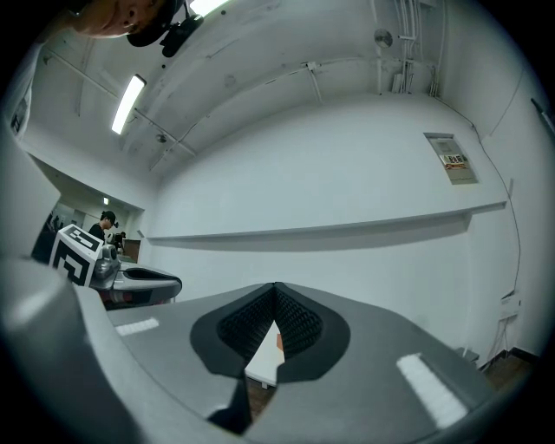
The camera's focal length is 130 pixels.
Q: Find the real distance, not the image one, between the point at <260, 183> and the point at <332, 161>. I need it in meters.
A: My estimate is 0.631 m.
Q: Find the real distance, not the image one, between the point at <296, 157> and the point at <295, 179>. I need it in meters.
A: My estimate is 0.239 m.
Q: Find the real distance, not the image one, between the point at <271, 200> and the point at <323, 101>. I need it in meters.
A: My estimate is 1.382 m.
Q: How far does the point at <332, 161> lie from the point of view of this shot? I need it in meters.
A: Depth: 0.922 m.
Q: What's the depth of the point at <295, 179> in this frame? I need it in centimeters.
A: 100.6 cm from the camera.
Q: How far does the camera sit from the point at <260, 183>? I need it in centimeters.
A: About 114.1 cm.
